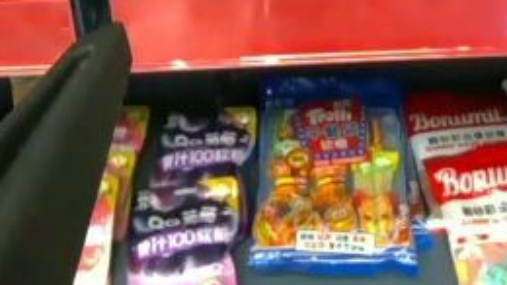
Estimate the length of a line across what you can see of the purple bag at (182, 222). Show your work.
Actual span: about 11.5 cm
Opposite edges: (130, 218), (243, 228)
Span in the image = sqrt((243 - 130)^2 + (228 - 218)^2) = 113 px
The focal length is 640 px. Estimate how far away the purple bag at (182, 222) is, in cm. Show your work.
Distance = focal length * actual span / span in the image = 640 * 11.5 / 113 = 65.1 cm
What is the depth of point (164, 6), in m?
0.284
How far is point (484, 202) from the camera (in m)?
0.631
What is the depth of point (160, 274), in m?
0.596
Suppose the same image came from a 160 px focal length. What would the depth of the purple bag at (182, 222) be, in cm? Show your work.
Distance = focal length * actual span / span in the image = 160 * 11.5 / 113 = 16.3 cm
